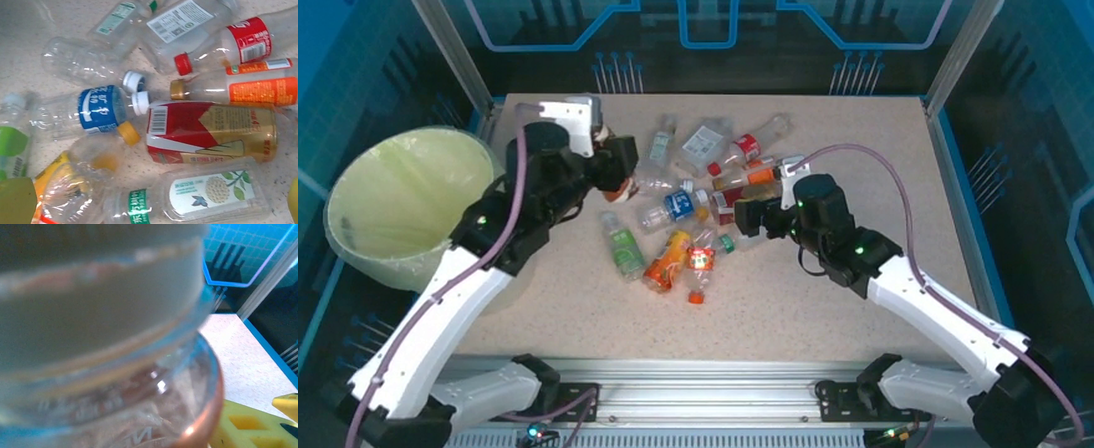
<question>Where is the plastic bottles at pixel 208,125 left-right relative to the gripper fingers, and how far? No need to be exact. Use a full sentence.</question>
<answer>Taken left-right from the claw, the plastic bottles at pixel 208,125 is located 5 cm right.</answer>
<question>how far till the fingertips are even with the plastic bottles at pixel 208,125
No need to be exact. Use a full sentence.</question>
<answer>Along where the gripper points, the separation between its tips and the plastic bottles at pixel 208,125 is 16 cm.</answer>
